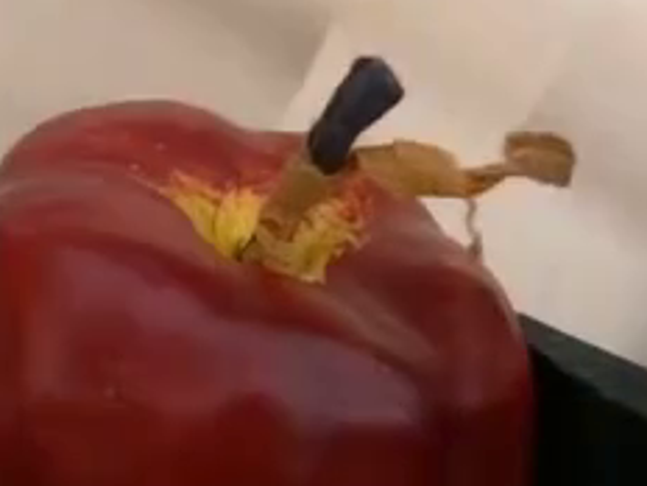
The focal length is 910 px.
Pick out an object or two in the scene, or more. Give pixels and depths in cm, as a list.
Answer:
- red apple [207,414]: 7.4 cm

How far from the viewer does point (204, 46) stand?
0.201m

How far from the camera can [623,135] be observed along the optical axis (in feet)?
0.750

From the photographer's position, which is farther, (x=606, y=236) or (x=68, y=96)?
(x=606, y=236)

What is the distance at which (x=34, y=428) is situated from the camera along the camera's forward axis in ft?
0.238

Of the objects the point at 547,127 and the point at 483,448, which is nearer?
the point at 483,448

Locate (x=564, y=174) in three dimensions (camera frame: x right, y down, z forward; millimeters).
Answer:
(53, -16, 224)

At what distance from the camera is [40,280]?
0.076m

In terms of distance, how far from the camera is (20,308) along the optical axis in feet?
0.247

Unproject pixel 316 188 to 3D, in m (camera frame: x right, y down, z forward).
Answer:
(-0.001, -0.005, 0.089)

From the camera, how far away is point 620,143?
22.8 cm

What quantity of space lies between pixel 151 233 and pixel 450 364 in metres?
0.030

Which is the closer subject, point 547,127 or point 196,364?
point 196,364

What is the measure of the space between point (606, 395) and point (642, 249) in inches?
5.84

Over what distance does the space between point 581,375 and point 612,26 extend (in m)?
0.152

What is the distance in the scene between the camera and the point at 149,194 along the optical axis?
0.283 feet

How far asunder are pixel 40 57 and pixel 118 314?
13.3 centimetres

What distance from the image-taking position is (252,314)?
0.079 metres
